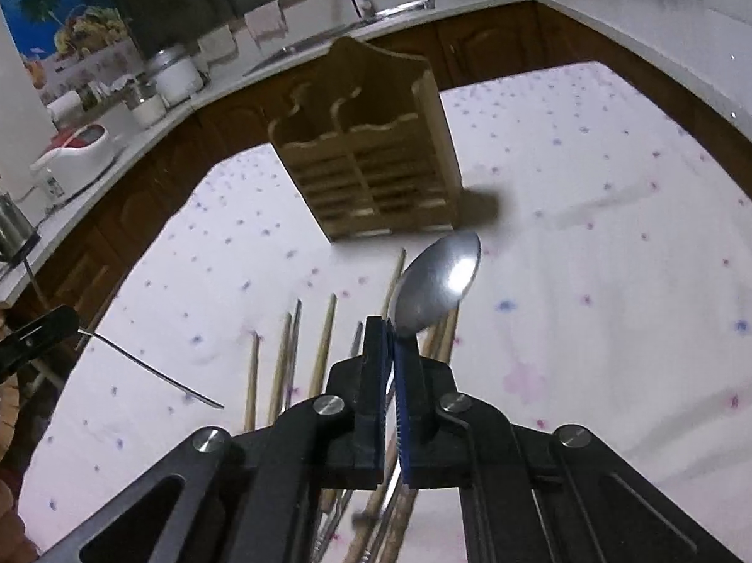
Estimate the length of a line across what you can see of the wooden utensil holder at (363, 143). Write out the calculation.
Actual size ≈ 18.8 cm
Opposite edges: (335, 41), (384, 231)
Size in the image = √((384 - 335)² + (231 - 41)²) = 196 px
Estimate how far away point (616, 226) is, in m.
0.28
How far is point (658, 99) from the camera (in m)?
0.46
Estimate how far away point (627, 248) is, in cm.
25.9
